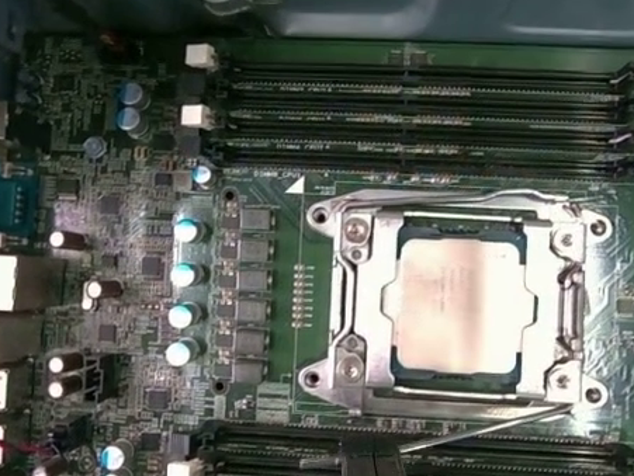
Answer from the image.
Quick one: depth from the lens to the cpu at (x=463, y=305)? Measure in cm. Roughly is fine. roughly 18cm
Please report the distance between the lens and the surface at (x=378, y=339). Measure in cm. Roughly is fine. roughly 18cm
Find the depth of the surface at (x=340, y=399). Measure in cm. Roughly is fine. roughly 19cm
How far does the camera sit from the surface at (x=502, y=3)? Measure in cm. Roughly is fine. roughly 17cm
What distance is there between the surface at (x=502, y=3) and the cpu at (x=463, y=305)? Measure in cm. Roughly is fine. roughly 9cm
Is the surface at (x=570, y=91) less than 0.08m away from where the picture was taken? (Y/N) N
